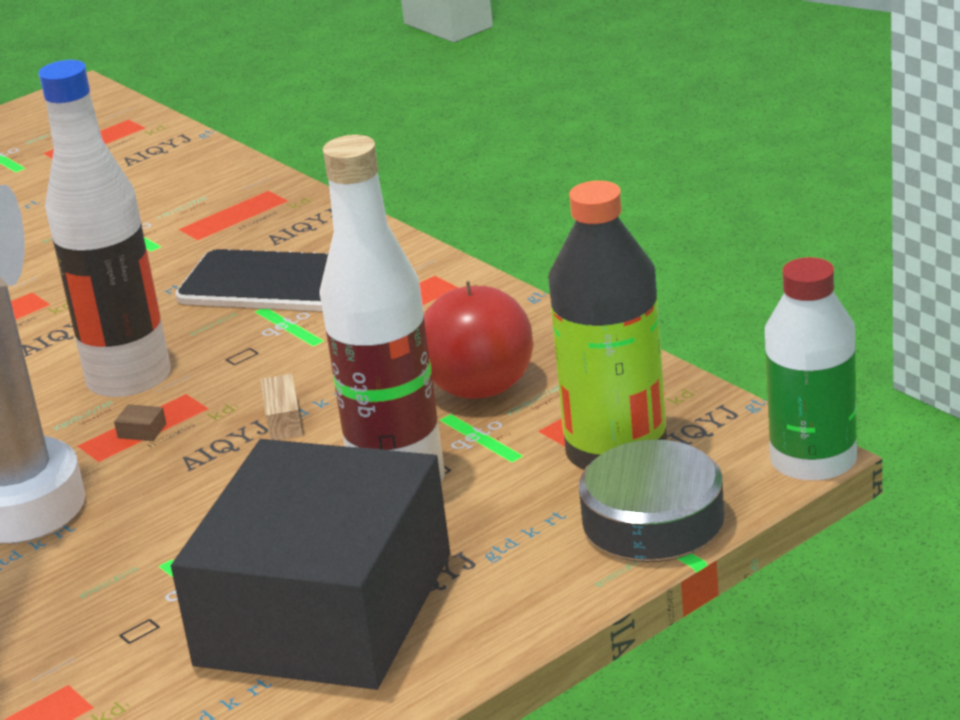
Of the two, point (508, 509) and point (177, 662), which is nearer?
point (177, 662)

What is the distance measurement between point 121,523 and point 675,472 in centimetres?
35.0

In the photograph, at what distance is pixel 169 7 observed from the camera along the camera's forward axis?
13.930ft

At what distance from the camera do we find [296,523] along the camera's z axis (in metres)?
1.203

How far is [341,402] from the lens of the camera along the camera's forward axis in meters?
1.317

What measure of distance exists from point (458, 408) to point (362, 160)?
24.5 centimetres

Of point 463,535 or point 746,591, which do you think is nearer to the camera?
point 463,535

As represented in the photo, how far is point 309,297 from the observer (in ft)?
5.126

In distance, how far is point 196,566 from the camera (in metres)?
1.178

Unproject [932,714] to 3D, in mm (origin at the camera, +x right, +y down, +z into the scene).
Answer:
(471, 369, 2246)

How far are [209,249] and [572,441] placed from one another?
0.436 meters

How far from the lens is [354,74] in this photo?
3.862 meters

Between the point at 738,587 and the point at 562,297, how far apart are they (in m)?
1.236

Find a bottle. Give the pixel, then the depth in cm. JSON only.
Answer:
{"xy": [811, 375], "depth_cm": 127.6}

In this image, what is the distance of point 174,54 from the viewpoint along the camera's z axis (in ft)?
13.227

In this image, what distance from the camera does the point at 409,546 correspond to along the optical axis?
47.86 inches

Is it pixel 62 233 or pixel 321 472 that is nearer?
pixel 321 472

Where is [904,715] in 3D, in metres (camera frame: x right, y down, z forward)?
(0.442, 0.371, 2.249)
